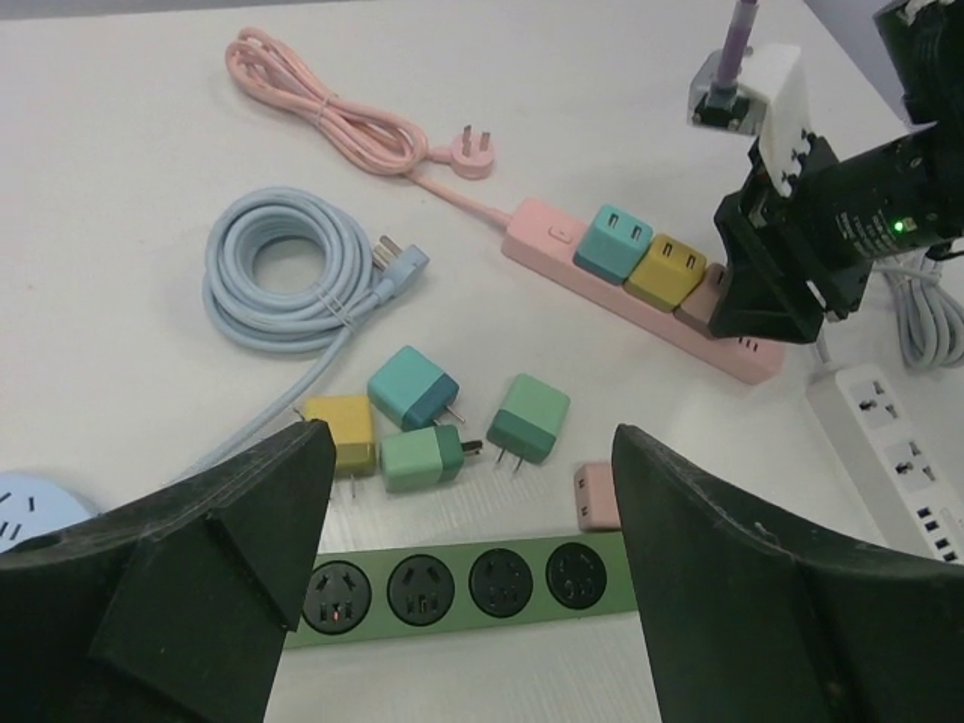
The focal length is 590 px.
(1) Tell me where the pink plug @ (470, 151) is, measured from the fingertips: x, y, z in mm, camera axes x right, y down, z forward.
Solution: [-10, -188, 321]
